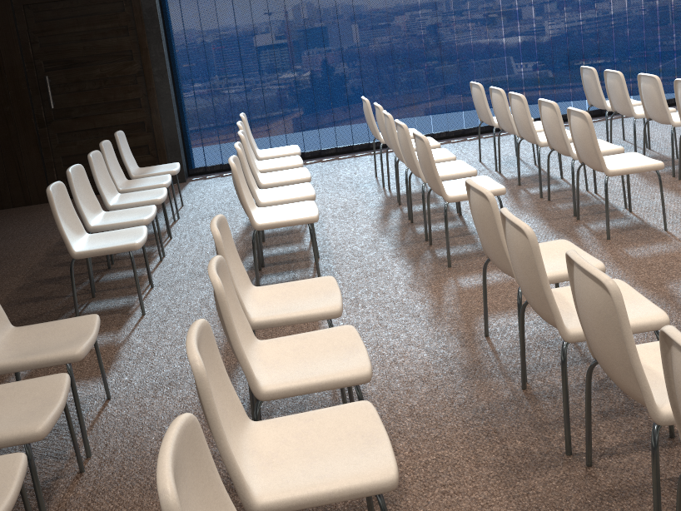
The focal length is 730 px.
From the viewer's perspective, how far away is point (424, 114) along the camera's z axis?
356 inches

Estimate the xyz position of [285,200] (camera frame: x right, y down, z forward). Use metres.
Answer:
(-0.40, -0.40, 5.37)

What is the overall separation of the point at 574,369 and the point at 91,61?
673 cm

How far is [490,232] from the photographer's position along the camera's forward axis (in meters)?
3.39

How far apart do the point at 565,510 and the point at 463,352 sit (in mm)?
1225

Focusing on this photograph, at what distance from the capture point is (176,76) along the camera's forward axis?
8.53m

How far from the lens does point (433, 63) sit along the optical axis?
8.84 metres

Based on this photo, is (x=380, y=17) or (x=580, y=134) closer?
(x=580, y=134)

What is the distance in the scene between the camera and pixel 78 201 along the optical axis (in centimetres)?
526

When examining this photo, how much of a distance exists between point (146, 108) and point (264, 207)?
3.92m

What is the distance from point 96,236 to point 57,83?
400 cm

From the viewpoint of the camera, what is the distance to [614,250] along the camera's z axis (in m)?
4.87

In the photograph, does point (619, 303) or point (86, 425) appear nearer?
point (619, 303)

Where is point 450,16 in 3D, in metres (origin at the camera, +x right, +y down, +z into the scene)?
(1.37, -2.94, 8.70)

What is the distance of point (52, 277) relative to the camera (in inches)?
231

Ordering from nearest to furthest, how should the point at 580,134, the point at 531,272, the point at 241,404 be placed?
1. the point at 241,404
2. the point at 531,272
3. the point at 580,134

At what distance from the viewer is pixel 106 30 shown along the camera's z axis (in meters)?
8.12

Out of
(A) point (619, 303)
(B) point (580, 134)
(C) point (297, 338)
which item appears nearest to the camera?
(A) point (619, 303)

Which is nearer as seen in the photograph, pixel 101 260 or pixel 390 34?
pixel 101 260

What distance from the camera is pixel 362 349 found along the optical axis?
295 centimetres

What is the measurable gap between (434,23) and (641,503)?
23.3 feet

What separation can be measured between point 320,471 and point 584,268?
1003 mm

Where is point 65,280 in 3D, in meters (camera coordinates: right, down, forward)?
(-2.13, 0.19, 5.74)
